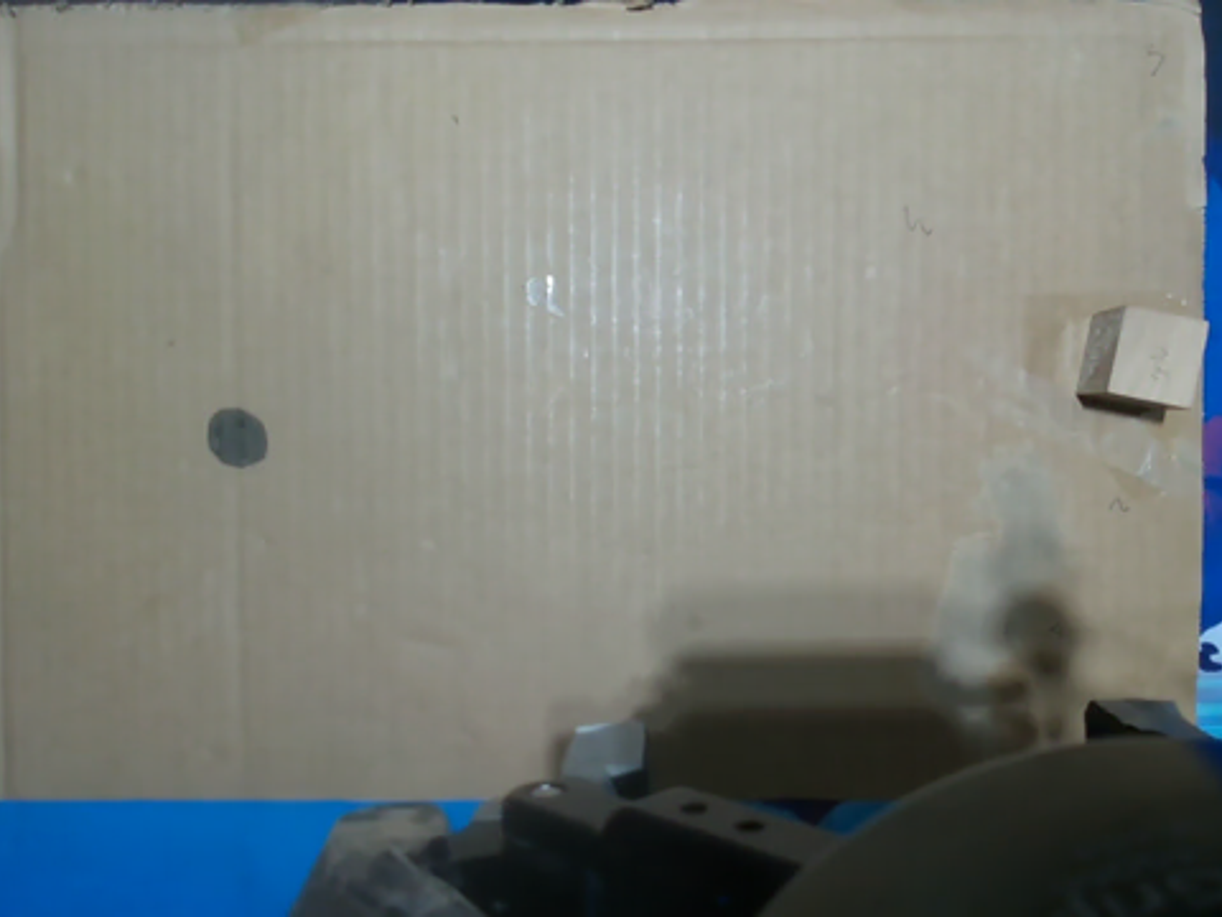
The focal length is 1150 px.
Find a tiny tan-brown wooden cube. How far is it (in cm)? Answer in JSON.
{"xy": [1146, 345], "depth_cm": 38.6}
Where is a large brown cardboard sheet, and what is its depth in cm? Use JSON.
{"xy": [632, 281], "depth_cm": 41.8}
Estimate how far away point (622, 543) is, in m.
0.42
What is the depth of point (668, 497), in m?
0.42
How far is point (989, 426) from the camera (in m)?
0.42
